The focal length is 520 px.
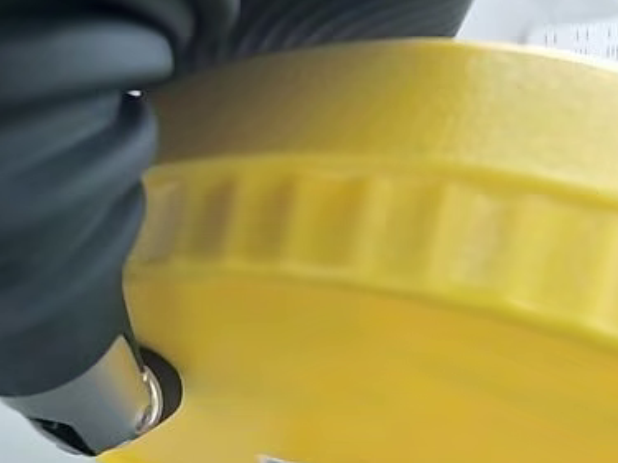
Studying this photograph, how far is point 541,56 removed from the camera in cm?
8.5

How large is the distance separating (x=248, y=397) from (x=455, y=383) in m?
0.05

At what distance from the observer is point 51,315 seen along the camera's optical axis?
6.8 cm

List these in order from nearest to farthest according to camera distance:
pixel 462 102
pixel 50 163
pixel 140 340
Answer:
pixel 50 163 < pixel 462 102 < pixel 140 340

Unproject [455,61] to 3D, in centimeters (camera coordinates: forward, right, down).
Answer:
(8.1, 2.1, -2.4)

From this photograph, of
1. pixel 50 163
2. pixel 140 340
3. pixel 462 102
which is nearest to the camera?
pixel 50 163

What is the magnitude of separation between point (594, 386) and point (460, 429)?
0.03 metres

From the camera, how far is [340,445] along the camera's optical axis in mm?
131

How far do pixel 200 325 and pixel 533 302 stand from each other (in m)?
0.06

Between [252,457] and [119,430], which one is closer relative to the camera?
[119,430]

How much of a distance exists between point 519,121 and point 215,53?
0.142ft

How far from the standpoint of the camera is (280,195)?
75mm

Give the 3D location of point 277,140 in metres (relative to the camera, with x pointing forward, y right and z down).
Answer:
(0.076, -0.005, -0.013)

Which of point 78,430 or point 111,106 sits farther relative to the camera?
point 78,430

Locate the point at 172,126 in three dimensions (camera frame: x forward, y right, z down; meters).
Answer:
(0.081, -0.021, -0.016)

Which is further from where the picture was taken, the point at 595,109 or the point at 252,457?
the point at 252,457

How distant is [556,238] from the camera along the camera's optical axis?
0.230ft

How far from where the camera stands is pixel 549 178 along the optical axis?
0.07m

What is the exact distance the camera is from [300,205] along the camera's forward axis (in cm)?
7.4

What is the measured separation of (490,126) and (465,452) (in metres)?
0.07

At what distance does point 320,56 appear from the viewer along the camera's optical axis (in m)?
0.08

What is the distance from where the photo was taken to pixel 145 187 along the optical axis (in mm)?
84

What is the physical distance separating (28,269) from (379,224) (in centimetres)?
4.5
